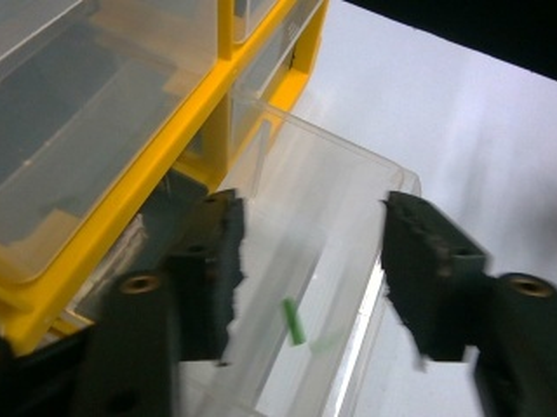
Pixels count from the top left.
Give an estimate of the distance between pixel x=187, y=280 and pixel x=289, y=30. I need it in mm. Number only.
181
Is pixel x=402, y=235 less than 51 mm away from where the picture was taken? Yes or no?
no
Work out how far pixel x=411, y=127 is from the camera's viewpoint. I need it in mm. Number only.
325
